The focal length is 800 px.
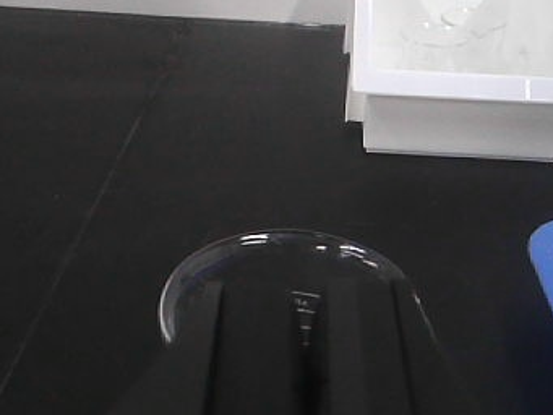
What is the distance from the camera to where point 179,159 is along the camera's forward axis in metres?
0.51

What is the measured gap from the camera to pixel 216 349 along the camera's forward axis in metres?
0.10

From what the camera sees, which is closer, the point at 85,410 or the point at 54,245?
the point at 85,410

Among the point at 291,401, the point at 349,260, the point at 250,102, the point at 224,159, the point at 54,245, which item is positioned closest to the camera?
the point at 291,401

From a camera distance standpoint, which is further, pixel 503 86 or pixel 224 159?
pixel 224 159

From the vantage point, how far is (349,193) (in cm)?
48.1

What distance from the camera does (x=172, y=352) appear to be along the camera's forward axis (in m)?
0.10

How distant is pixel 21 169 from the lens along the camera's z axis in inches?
19.69

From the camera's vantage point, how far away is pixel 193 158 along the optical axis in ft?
1.70

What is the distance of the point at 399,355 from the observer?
93 millimetres

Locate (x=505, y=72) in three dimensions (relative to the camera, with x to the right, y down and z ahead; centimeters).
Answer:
(16.9, -10.0, 57.8)

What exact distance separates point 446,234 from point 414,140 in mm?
92

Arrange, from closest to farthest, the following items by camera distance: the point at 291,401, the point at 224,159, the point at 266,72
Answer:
the point at 291,401
the point at 224,159
the point at 266,72

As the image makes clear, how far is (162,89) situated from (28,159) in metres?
0.13

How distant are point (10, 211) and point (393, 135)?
0.24 metres

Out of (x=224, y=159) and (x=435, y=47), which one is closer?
(x=224, y=159)

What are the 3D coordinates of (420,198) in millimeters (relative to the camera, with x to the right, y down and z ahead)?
(87, -5, 476)

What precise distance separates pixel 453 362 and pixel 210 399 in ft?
0.95

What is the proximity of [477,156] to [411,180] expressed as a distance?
5.7 cm

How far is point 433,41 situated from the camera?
675 mm

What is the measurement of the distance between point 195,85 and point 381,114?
0.17m

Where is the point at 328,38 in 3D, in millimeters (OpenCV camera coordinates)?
(47, -154, 715)

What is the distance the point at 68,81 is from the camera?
61.6 centimetres
